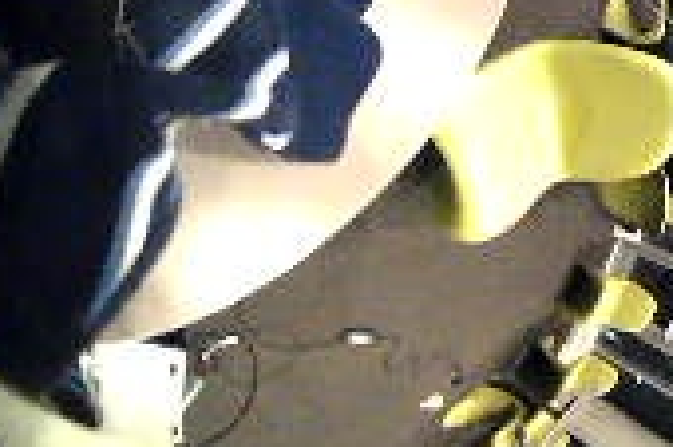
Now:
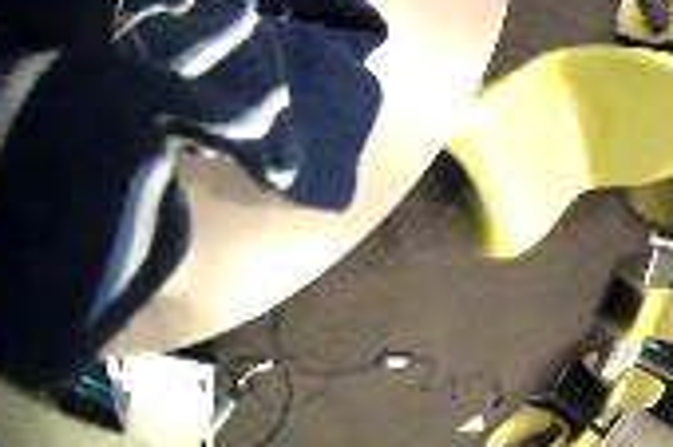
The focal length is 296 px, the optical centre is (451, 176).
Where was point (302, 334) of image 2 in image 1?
[268, 308]
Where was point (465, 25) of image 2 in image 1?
[466, 0]
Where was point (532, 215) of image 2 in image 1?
[505, 201]
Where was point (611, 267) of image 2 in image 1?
[574, 256]
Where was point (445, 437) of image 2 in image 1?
[406, 413]
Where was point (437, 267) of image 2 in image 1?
[405, 245]
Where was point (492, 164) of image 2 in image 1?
[471, 149]
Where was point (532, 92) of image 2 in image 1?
[517, 81]
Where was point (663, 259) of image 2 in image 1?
[623, 251]
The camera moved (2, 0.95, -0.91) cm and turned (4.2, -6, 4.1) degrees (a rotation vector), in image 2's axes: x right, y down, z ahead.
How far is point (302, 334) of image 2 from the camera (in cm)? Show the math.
Match in image 1: (268, 308)
Lens distortion: too large to triangulate
Depth ≈ 97.5 cm
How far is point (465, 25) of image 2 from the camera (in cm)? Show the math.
Match in image 1: (466, 0)
Lens distortion: too large to triangulate
Depth ≈ 29.4 cm
